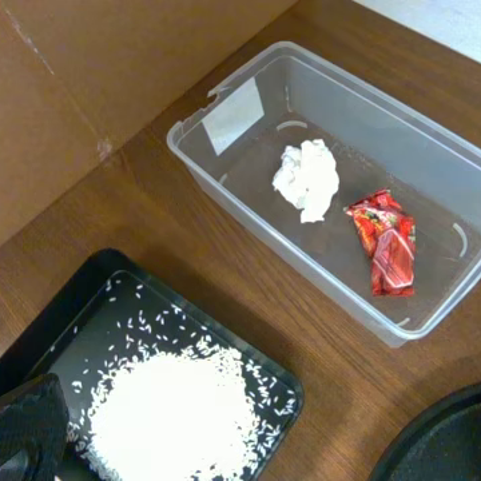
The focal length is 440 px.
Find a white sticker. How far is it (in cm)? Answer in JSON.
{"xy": [239, 112], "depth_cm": 50.2}
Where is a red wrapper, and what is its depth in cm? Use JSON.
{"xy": [384, 222], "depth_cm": 45.0}
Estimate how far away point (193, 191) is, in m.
0.53
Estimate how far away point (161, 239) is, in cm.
50.5
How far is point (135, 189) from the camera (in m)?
0.54
